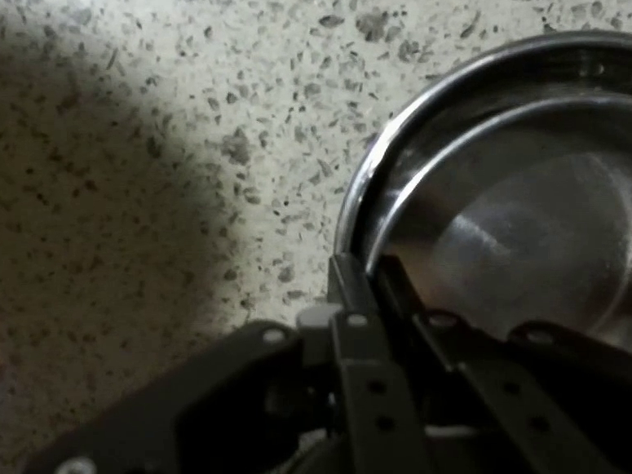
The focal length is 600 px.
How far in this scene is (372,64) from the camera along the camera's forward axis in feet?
0.642

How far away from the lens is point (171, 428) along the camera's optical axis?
92mm

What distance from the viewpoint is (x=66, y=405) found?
22.7 cm

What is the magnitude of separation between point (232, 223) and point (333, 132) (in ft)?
0.154

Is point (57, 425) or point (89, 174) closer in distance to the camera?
point (89, 174)

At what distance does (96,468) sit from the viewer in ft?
0.273

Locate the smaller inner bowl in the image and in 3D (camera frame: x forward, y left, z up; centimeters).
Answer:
(551, 229), at (20.2, -7.5, 0.2)

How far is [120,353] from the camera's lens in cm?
22.2

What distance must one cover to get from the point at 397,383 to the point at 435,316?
34 millimetres

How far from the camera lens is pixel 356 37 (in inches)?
7.61

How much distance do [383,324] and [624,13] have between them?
0.134m

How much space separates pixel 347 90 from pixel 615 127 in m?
0.078

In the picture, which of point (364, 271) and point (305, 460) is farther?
point (364, 271)

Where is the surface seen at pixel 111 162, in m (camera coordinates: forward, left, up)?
(0.202, 0.071, 0.026)

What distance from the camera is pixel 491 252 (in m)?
0.204

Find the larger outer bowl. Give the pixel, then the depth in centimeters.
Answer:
(584, 42), 17.0 centimeters

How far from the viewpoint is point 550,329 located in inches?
5.01

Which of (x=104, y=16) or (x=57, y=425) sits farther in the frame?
(x=57, y=425)

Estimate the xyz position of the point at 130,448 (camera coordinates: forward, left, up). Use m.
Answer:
(0.088, 0.028, -0.032)
